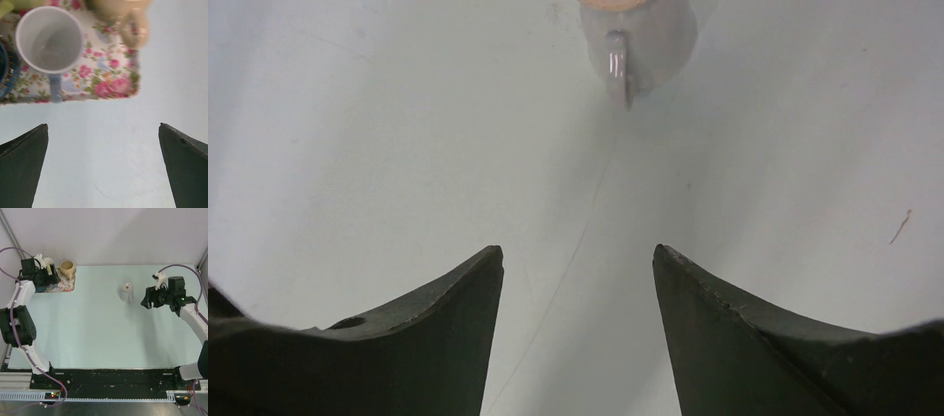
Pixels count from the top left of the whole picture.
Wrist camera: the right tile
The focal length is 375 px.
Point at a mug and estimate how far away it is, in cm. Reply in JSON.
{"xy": [640, 39], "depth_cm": 23.8}
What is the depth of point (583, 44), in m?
0.313
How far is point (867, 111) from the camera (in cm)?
25.4
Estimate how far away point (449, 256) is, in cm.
33.9
